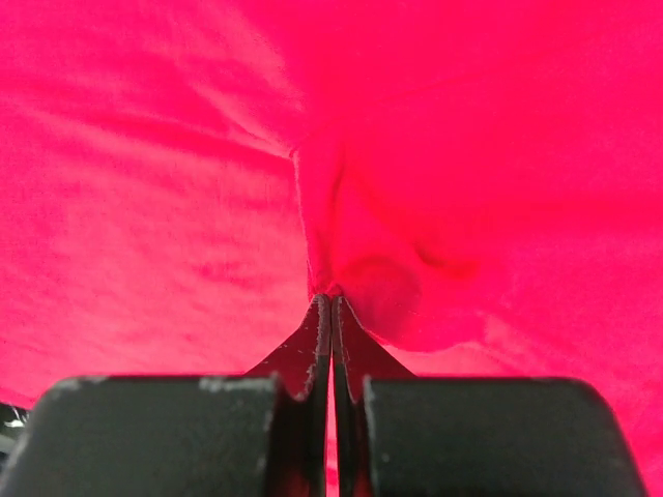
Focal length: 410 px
Tell me how far into the scene the red cloth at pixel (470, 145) sits, measured from the camera. Give it in inches. A rough figure will do.

6 in

Sideways move to line up with the red cloth, please. Give it in inches. A rough figure will do.

2 in to the right

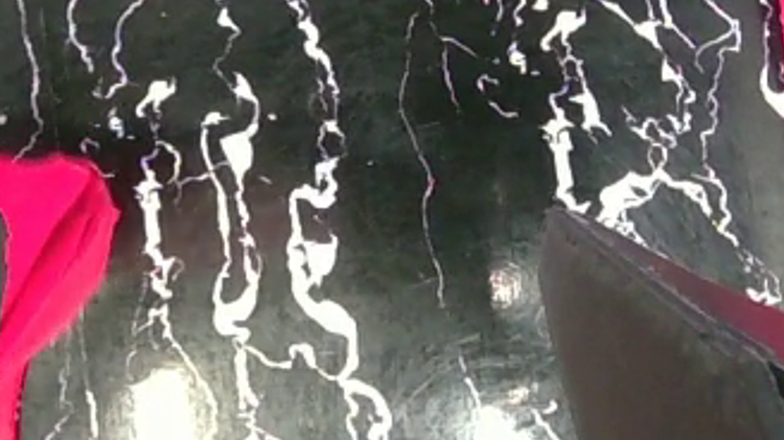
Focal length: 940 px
Tell me how far into the scene the red cloth at pixel (60, 235) sits, measured from the camera. Give it in inches. A rough figure will do.

15 in

Sideways move to line up with the red cloth at pixel (60, 235), please. Give it in inches. A rough figure will do.

3 in to the left

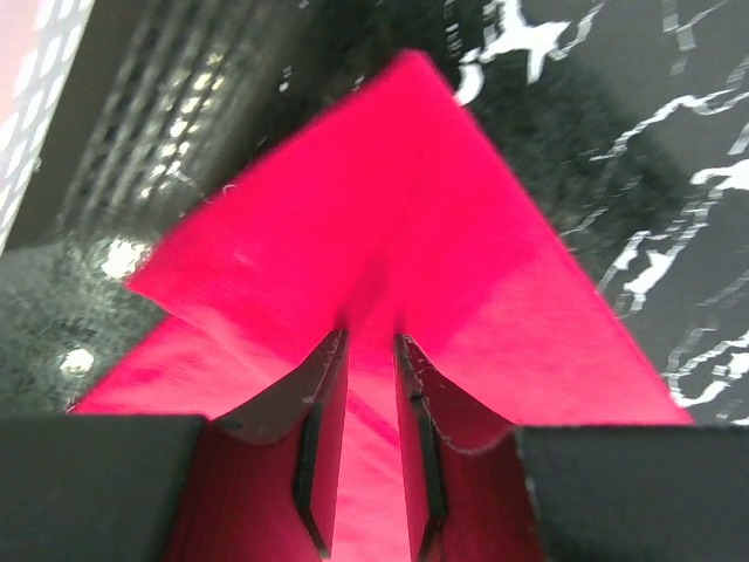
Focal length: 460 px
Tell me how far into the scene the red cloth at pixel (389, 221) sits, measured from the camera. Give it in inches. A rough figure will do.

5 in

